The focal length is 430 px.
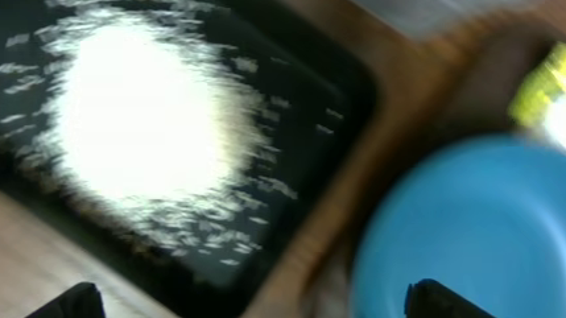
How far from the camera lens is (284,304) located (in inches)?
11.37

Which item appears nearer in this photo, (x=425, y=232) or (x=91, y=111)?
(x=91, y=111)

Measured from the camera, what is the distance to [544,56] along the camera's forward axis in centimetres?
33.5

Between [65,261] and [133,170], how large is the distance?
7.2 centimetres

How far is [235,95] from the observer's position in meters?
0.289

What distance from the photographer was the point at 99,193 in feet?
0.879

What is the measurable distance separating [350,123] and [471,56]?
10.8cm

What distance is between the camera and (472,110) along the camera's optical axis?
0.323m

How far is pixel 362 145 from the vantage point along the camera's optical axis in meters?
0.306

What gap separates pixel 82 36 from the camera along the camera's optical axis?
27.1 cm

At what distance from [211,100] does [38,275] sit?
0.157 metres

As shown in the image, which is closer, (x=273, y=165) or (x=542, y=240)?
(x=273, y=165)

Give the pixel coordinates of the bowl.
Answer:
(513, 259)

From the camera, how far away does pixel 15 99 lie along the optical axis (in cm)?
26.1

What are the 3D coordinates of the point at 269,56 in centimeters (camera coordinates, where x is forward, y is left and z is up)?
(29.6, 1.0, 7.1)

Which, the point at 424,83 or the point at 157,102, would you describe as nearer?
the point at 157,102

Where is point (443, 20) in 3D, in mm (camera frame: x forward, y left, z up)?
(280, -102, 89)

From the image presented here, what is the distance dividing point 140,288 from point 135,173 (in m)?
0.074
